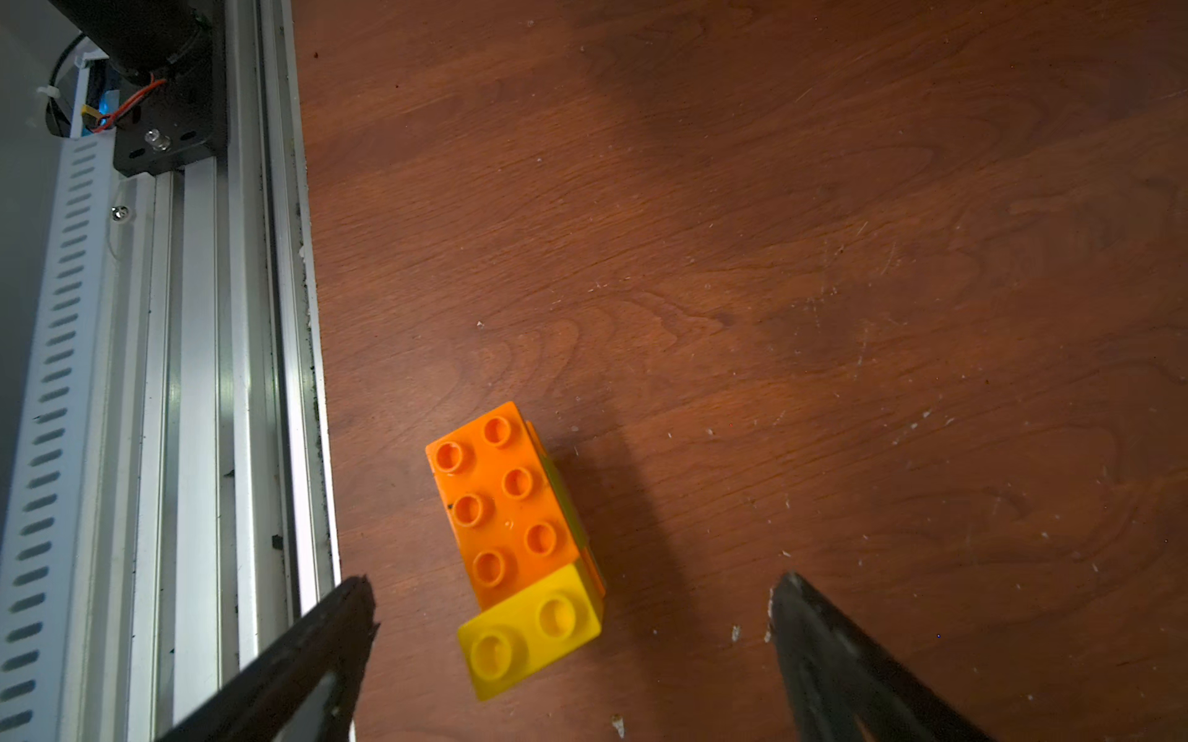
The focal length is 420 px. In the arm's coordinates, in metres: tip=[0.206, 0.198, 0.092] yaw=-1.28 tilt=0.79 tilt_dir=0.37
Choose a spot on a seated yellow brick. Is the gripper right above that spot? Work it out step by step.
Seated yellow brick: at (529, 629)
Going straight down, the gripper lands at: (580, 591)
Error right in the image ≈ -0.013 m
Error up in the image ≈ -0.009 m
Image right, in the arm's axes = (cos(yaw), sin(yaw)) = (cos(-1.28), sin(-1.28)) = (0.287, -0.958)
Image up, in the arm's axes = (-sin(yaw), cos(yaw)) = (0.958, 0.287)
Move = error right × image right + error up × image up = -0.013 × (0.287, -0.958) + (-0.009) × (0.958, 0.287) = (-0.012, 0.010) m
Target = tip + move = (0.206, 0.198) + (-0.012, 0.010) = (0.194, 0.208) m
Distance to move = √((-0.012)² + 0.010²) = 0.016 m
Lined up (within 0.02 m)? 0.016 < 0.02, so yes
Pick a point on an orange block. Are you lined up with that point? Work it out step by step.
Orange block: at (517, 534)
Going straight down, the gripper lands at: (580, 591)
Error right in the image ≈ -0.019 m
Error up in the image ≈ 0.013 m
Image right, in the arm's axes = (cos(yaw), sin(yaw)) = (cos(-1.28), sin(-1.28)) = (0.287, -0.958)
Image up, in the arm's axes = (-sin(yaw), cos(yaw)) = (0.958, 0.287)
Move = error right × image right + error up × image up = -0.019 × (0.287, -0.958) + 0.013 × (0.958, 0.287) = (0.007, 0.022) m
Target = tip + move = (0.206, 0.198) + (0.007, 0.022) = (0.213, 0.220) m
Distance to move = √(0.007² + 0.022²) = 0.023 m
Lined up (within 0.02 m)? 0.023 ≥ 0.02, so no
